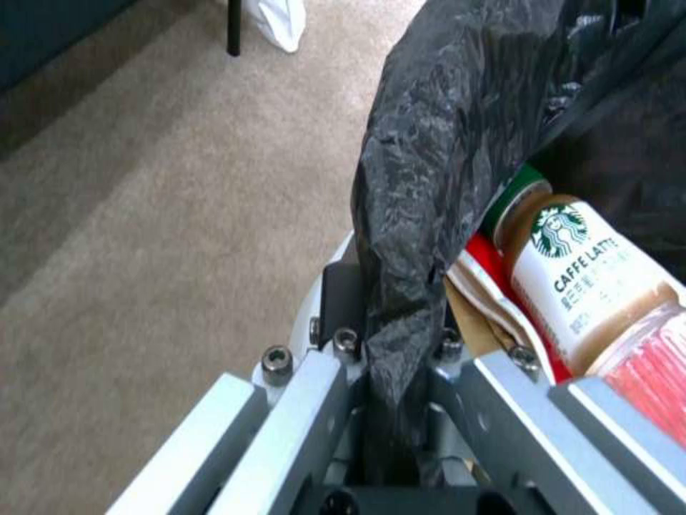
how much farther pixel 471,269 is than the green-capped bottle at pixel 582,279: 3.0cm
farther one between pixel 143,54 and pixel 118,190: Pixel 143,54
pixel 241,94 depth estimate: 65.2cm
